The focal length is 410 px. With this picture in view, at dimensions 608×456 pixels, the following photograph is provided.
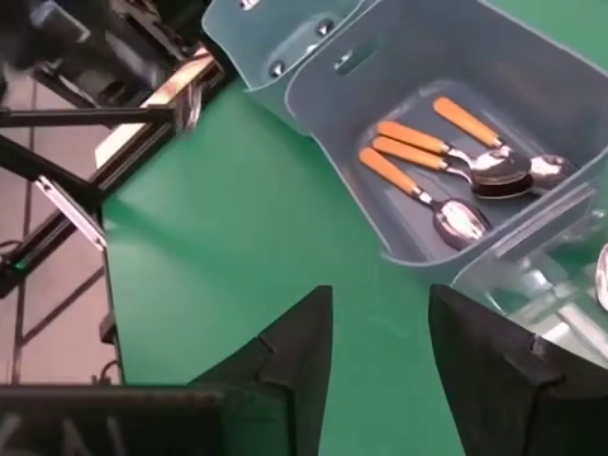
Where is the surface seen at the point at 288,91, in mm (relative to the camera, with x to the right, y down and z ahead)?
(-15, -133, 405)

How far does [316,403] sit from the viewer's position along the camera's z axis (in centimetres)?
8.0

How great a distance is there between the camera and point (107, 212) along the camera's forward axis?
748 millimetres

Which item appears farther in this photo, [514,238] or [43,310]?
[43,310]

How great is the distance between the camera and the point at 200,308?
1.695 ft

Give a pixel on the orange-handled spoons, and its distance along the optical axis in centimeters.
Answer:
[432,160], 40.9 centimeters

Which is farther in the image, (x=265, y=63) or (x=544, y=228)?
(x=265, y=63)

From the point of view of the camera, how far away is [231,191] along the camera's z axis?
22.90 inches

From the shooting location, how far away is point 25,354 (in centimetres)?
230.3

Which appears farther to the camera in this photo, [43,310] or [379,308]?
[43,310]

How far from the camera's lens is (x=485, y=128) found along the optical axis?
1.284ft

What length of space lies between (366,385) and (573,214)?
0.220 metres

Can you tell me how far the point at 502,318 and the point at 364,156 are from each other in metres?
0.395

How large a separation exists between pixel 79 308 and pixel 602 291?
2.385m

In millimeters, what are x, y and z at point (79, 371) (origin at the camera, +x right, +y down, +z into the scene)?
(-1025, 659, 1961)

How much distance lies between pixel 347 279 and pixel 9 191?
12.562 ft

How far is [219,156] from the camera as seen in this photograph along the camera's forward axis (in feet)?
2.080

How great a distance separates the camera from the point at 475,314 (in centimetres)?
8.2
